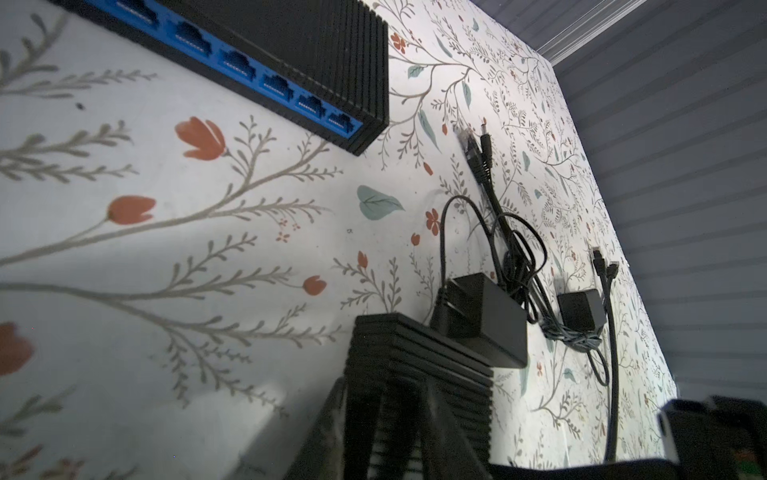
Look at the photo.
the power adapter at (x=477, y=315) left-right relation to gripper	Right.
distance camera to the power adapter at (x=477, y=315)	13.8 centimetres.
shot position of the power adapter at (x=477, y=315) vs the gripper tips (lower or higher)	Higher.
